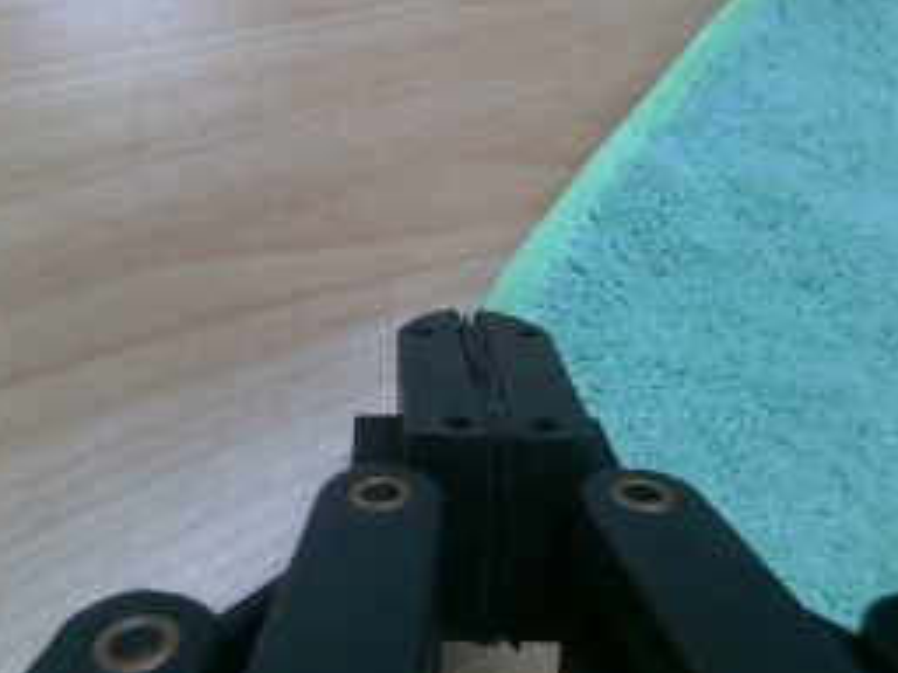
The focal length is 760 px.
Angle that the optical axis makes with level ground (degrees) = 56
